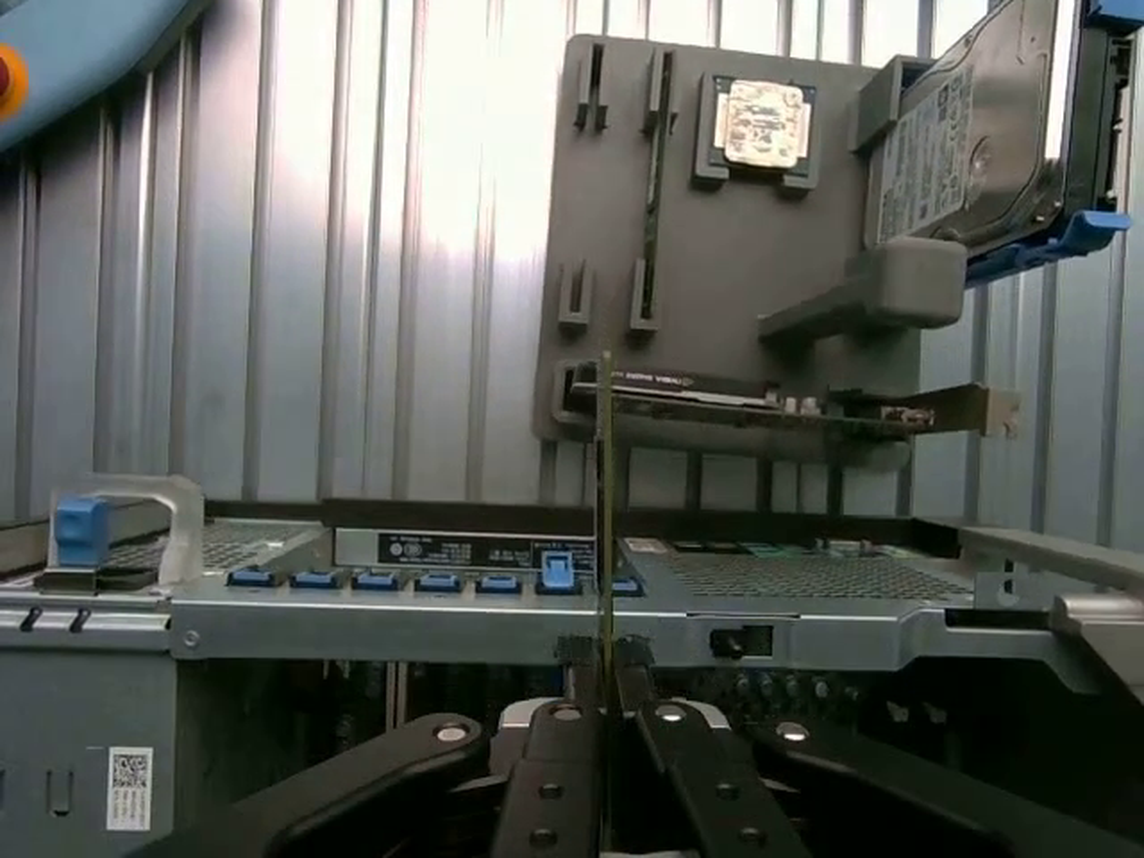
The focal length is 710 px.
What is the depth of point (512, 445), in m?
0.381
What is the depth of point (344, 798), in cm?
8.2
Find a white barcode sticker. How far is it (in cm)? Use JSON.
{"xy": [129, 764], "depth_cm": 21.4}
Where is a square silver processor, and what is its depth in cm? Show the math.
Pixel: (769, 117)
Opposite edges: (762, 167), (770, 82)
Size in pixels = √((770 - 762)² + (167 - 82)²) = 85 px
True size ≈ 4.5 cm
Depth = focal length × true size / size in pixels = 710 × 4.5 / 85 = 37.6 cm
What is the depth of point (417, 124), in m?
0.377
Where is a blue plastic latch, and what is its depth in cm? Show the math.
Pixel: (81, 517)
Opposite edges: (81, 497), (81, 565)
Size in pixels = 565 - 497 = 68 px
True size ≈ 2.1 cm
Depth = focal length × true size / size in pixels = 710 × 2.1 / 68 = 21.9 cm
